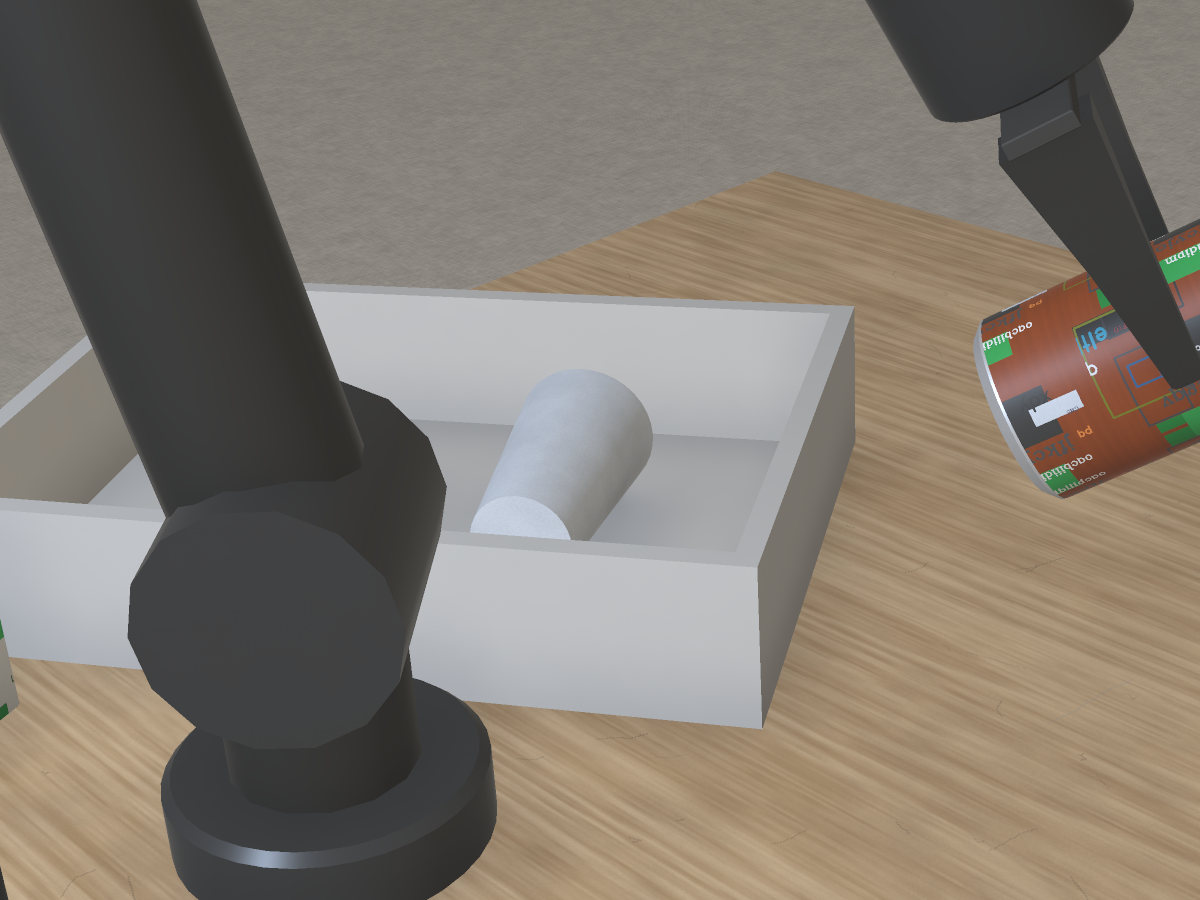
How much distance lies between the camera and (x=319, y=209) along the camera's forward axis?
4086 millimetres

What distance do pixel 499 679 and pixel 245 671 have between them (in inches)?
6.92

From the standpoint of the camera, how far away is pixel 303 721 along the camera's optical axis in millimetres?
687

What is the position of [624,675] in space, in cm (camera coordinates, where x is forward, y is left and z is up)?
(81.9, -1.0, -9.1)

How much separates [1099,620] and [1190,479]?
0.465 feet

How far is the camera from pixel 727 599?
31.10 inches

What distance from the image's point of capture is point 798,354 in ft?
3.317

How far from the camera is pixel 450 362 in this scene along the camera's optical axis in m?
1.064

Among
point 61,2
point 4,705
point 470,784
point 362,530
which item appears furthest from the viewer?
point 4,705

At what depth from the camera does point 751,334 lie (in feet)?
3.322

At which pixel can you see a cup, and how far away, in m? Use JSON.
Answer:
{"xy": [567, 458], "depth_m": 0.907}

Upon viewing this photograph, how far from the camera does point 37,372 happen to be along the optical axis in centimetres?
343.5

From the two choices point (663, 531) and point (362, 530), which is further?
point (663, 531)

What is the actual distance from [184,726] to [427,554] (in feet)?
0.615

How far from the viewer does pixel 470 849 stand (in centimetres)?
73.8

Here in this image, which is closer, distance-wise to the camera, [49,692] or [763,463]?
[49,692]

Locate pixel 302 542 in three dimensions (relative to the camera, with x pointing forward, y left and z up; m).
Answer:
(0.655, 0.096, -0.030)

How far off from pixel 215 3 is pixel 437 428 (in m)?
4.878
